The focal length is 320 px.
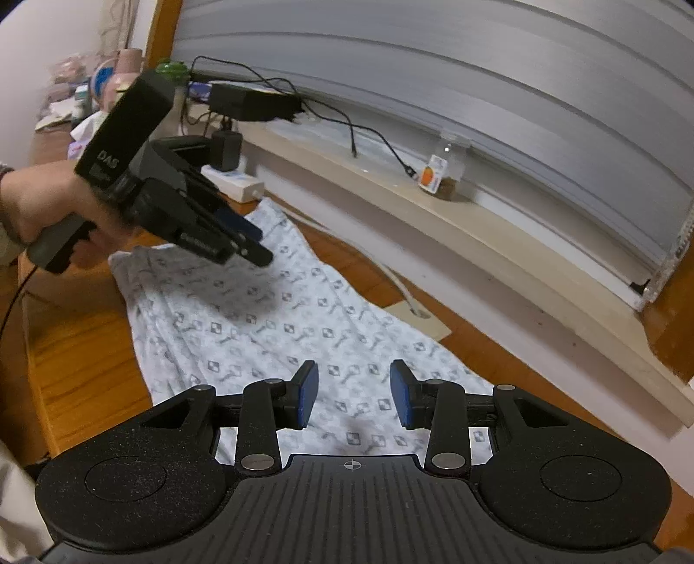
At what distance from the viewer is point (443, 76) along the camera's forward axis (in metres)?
0.374

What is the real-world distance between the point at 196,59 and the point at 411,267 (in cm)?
88.0

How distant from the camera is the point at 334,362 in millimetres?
268

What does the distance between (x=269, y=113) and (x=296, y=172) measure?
0.455 ft

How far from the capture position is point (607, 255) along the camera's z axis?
13.29 inches

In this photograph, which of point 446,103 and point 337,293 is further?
point 446,103

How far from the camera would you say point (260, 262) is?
0.284 metres

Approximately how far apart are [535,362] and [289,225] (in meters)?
0.346

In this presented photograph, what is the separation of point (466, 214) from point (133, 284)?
0.382m

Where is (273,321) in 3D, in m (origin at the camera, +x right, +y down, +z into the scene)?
(-0.073, 0.032, 0.285)

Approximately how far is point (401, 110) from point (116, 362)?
0.468 meters

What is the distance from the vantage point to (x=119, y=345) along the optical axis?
230 millimetres

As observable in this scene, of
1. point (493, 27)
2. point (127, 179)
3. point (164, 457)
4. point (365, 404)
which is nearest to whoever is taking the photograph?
point (164, 457)

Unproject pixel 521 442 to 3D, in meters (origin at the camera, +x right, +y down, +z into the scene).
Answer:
(0.038, 0.035, 0.061)

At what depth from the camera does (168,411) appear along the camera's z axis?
2.93 inches

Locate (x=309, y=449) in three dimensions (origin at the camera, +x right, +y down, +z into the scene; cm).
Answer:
(-3.1, 11.1, 20.2)

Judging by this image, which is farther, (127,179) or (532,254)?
(532,254)

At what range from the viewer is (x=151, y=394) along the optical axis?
0.199 m

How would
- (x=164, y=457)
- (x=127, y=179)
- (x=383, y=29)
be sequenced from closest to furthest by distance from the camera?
(x=164, y=457)
(x=127, y=179)
(x=383, y=29)

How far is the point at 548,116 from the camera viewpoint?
31.2 cm

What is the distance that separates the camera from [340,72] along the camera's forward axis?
467 millimetres

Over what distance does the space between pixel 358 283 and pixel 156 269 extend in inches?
9.27

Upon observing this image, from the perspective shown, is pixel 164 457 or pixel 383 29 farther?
pixel 383 29
